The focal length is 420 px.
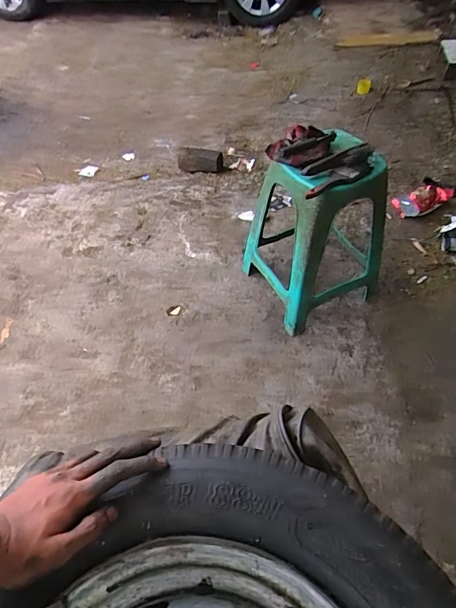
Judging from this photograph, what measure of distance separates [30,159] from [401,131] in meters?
1.952

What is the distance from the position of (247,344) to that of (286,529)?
88.5 cm

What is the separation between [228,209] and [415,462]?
1.078 meters

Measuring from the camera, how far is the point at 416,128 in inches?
75.07

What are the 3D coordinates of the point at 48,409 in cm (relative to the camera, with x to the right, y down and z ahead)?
(-49.7, 29.2, 114.6)

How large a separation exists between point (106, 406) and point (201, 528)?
84.6cm

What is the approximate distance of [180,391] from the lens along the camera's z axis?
1.164 m

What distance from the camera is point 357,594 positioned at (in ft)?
1.085

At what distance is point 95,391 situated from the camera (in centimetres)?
117.6

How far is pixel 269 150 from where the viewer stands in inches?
41.10

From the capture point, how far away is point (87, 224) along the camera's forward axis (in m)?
1.635

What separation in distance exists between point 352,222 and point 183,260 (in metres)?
0.639

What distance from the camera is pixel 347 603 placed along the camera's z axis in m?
0.330

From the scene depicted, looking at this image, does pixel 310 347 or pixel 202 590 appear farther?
pixel 310 347

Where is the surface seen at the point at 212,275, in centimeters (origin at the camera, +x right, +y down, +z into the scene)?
(-5.2, -9.7, 139.9)

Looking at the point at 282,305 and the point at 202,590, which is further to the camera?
the point at 282,305

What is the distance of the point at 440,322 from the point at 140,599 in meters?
1.175

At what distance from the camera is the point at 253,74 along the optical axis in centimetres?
230.5

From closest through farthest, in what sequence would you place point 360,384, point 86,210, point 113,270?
point 360,384 < point 113,270 < point 86,210

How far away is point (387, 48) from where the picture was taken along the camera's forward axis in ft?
7.682

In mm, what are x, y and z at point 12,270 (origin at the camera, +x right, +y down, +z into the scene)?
(-771, -118, 1482)

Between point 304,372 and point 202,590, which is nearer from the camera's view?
point 202,590

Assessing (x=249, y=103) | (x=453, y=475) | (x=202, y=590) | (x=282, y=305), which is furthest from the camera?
(x=249, y=103)
